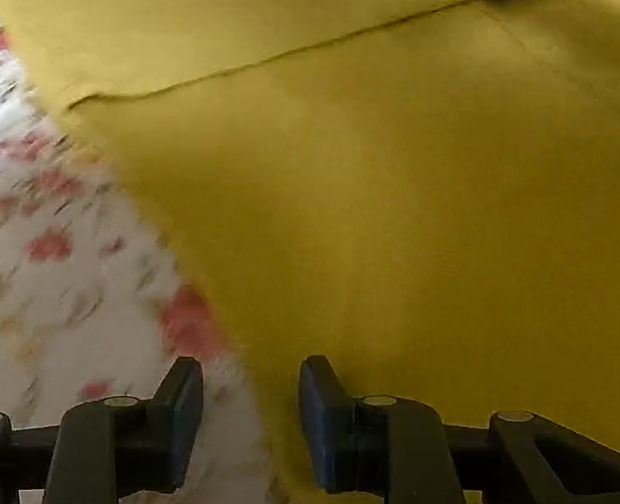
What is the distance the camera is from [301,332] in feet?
0.54

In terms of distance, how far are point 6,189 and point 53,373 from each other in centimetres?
8.2

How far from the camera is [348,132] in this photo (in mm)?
221

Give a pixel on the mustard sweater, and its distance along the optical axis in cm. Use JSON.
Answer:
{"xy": [550, 194], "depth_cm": 20.8}

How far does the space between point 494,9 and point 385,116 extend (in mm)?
117

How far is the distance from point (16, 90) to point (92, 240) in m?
0.11

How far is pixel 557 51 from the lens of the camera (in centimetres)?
27.0

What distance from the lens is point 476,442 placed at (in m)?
0.10

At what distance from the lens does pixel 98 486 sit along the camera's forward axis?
2.90 inches

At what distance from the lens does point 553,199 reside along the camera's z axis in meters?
0.20

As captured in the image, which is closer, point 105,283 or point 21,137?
point 105,283

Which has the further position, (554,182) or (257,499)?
(554,182)

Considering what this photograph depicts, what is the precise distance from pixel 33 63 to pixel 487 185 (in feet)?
0.65

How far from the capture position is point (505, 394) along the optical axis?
15.6 cm

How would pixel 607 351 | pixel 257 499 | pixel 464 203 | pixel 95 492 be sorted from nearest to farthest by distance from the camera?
pixel 95 492 < pixel 257 499 < pixel 607 351 < pixel 464 203

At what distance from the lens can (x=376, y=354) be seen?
6.36 inches

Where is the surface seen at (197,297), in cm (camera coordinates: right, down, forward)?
(-3.2, 1.3, 17.2)

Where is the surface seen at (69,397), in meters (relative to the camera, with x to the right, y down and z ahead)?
(-0.062, 0.039, 0.151)
